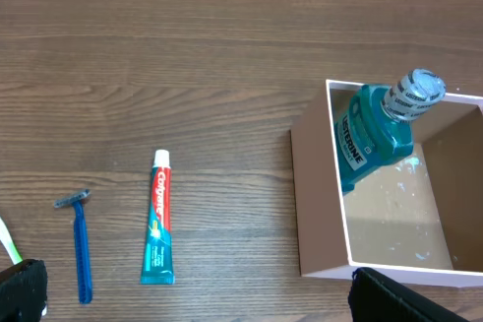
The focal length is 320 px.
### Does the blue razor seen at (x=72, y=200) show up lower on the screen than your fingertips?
no

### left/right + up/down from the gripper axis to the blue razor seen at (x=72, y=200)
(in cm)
13.5 left, 11.5 down

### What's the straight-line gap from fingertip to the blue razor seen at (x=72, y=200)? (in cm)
28.6

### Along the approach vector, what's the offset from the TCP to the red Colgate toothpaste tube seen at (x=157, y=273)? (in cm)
17.3

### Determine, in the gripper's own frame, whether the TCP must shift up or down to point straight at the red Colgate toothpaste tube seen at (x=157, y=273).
down

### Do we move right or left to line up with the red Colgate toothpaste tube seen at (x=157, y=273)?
left

